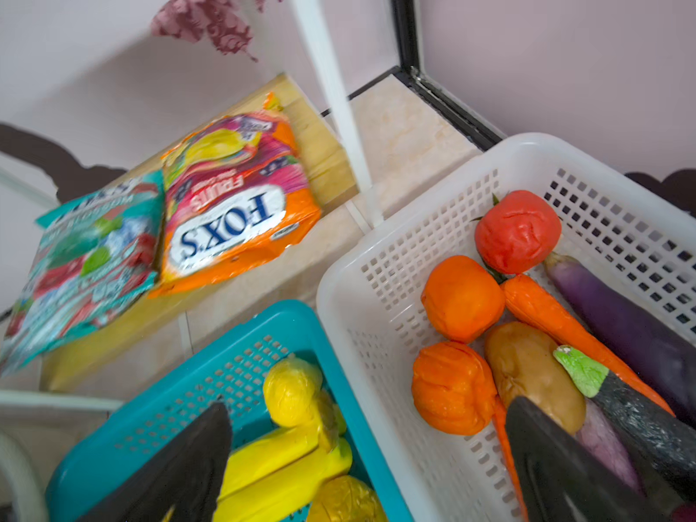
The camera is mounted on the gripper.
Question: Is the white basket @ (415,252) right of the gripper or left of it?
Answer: Right, that's it.

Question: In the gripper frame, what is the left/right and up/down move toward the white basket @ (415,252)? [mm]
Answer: Move the gripper 52 mm right and 51 mm down.

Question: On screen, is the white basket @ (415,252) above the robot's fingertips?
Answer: Yes.

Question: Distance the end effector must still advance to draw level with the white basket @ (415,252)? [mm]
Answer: Approximately 203 mm.

